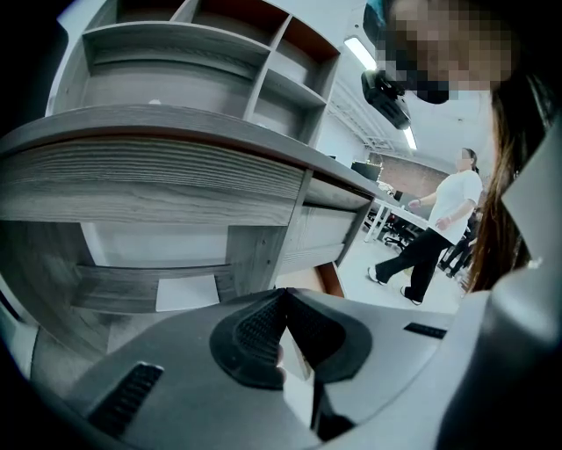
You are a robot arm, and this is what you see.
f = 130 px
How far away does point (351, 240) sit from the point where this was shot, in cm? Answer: 31.1 cm.
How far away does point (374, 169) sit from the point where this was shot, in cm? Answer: 201.2 cm.
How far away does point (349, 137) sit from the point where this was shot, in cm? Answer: 382.5 cm.
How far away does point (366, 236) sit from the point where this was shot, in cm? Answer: 209.6 cm.
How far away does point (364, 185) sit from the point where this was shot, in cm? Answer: 14.1 cm.
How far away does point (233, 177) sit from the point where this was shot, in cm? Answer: 10.8 cm.
